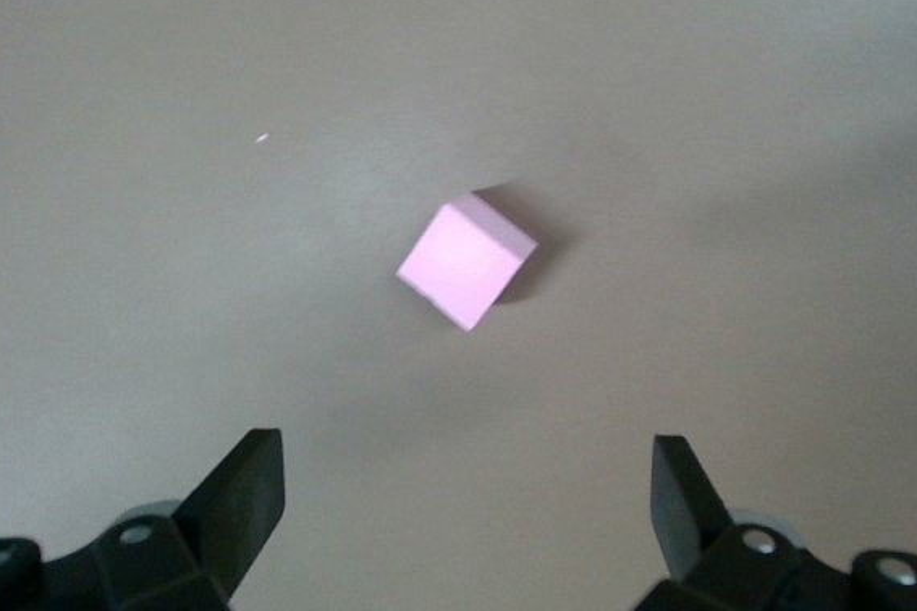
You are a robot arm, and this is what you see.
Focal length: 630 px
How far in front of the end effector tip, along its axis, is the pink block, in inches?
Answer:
9.4 inches along the approach axis.
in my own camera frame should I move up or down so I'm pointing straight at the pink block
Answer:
Go up.
